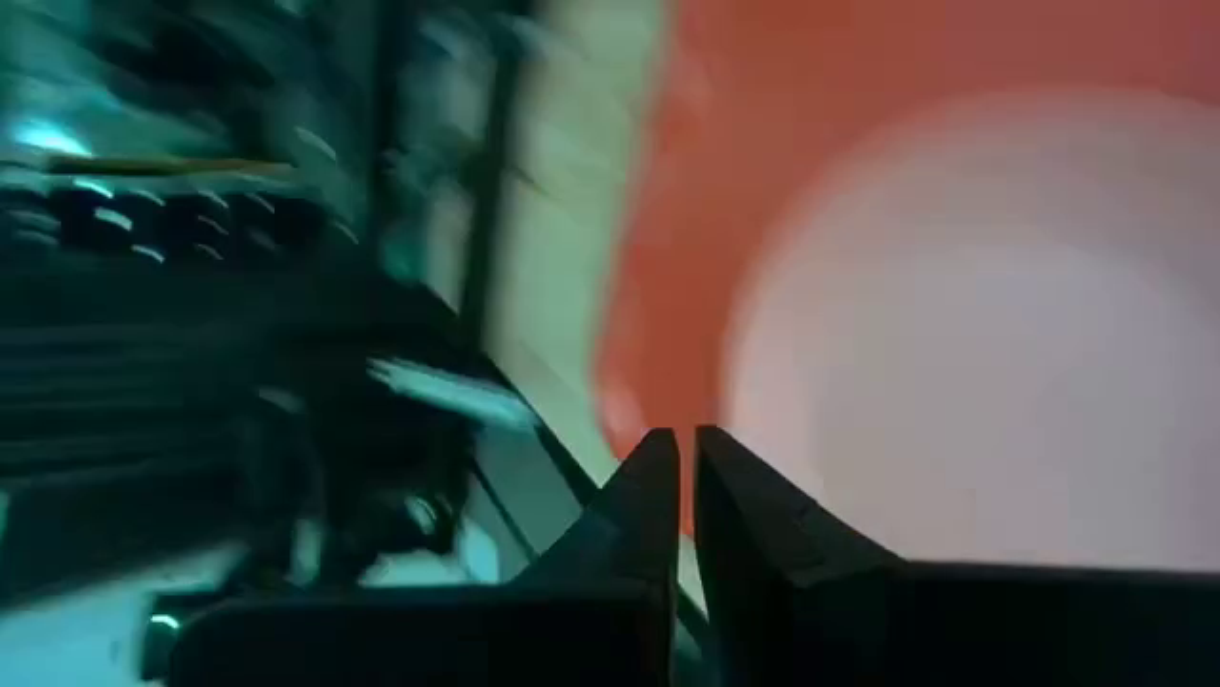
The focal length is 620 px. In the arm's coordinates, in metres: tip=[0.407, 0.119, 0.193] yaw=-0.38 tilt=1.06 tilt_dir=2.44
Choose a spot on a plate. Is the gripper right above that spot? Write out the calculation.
Plate: at (992, 325)
Spot straight below the gripper: (1134, 377)
Gap right in the image ≈ -0.046 m
Gap up in the image ≈ 0.015 m
Image right, in the arm's axes = (cos(yaw), sin(yaw)) = (cos(-0.38), sin(-0.38)) = (0.929, -0.371)
Image up, in the arm's axes = (-sin(yaw), cos(yaw)) = (0.371, 0.929)
Move = gap right × image right + gap up × image up = -0.046 × (0.929, -0.371) + 0.015 × (0.371, 0.929) = (-0.037, 0.031) m
New position = tip + move = (0.407, 0.119) + (-0.037, 0.031) = (0.370, 0.150) m
Distance to move = √((-0.037)² + 0.031²) = 0.048 m
Lined up (within 0.02 m)? 0.048 ≥ 0.02, so no
